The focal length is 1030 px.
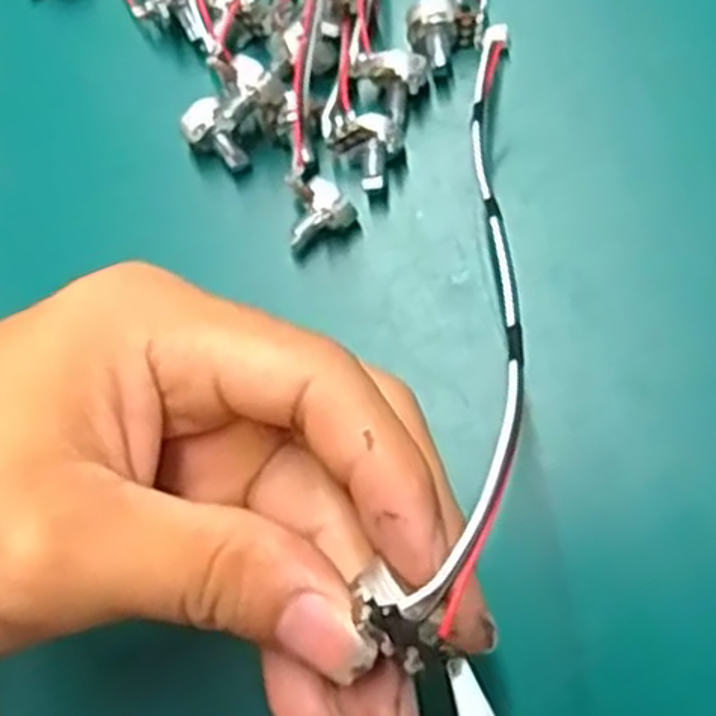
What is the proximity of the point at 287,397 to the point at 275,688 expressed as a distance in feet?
0.18

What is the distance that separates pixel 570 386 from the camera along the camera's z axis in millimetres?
282

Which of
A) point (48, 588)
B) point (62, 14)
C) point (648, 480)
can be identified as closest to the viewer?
point (48, 588)

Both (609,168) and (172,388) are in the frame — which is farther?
(609,168)

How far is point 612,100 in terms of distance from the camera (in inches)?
11.69

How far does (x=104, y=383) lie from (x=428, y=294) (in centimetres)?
13.0

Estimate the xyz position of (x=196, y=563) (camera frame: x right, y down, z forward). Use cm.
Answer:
(-2.7, 3.4, 17.8)

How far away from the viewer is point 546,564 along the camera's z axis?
10.91 inches

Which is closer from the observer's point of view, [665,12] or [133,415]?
[133,415]

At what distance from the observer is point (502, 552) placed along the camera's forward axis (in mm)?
279

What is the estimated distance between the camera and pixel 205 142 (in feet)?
0.98

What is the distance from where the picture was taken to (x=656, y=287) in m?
0.28

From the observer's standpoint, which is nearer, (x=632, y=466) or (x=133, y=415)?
(x=133, y=415)

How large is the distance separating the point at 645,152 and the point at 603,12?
4.7cm

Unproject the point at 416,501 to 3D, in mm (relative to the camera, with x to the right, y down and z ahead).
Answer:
(10, 24, 175)

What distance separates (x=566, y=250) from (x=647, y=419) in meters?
0.05

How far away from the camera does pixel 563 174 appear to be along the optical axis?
0.960ft

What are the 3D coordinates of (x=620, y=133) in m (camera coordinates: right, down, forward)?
(0.077, -0.066, 0.295)

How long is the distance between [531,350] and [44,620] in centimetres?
15.6

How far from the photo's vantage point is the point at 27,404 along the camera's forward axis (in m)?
0.18

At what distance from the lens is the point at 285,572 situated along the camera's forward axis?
0.18m

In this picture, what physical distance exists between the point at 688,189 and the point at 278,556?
6.81 inches

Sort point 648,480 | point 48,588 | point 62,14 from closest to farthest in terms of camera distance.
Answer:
point 48,588 < point 648,480 < point 62,14
